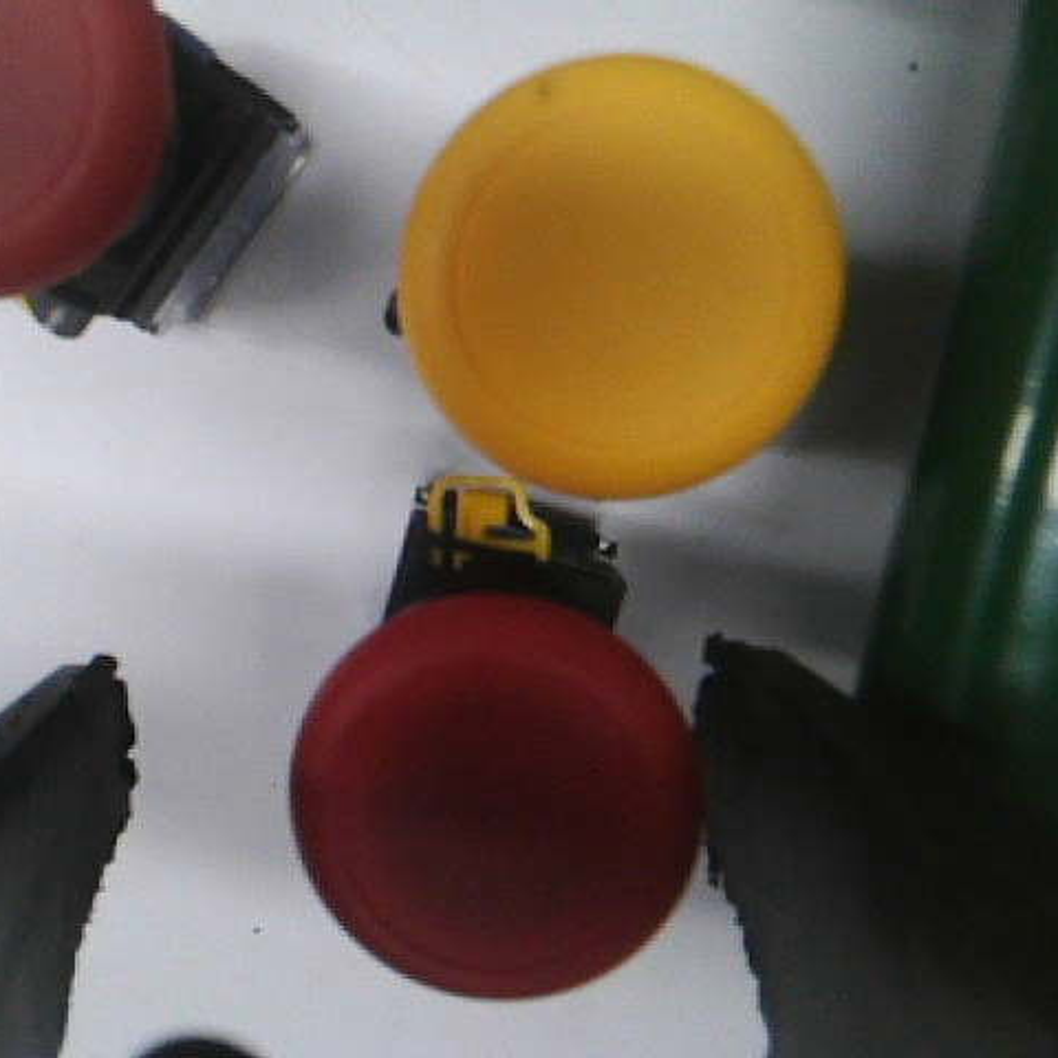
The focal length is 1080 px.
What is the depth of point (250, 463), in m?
0.17
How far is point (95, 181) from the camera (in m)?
0.09
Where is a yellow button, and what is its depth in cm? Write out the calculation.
Pixel: (622, 265)
Edges: (465, 434), (778, 121)
Size in the image = √((778 - 465)² + (434 - 121)²) = 443 px
Actual size ≈ 3.7 cm
Distance = focal length · actual size / size in the image = 1080 · 3.7 / 443 = 9.0 cm
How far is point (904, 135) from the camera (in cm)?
16.1
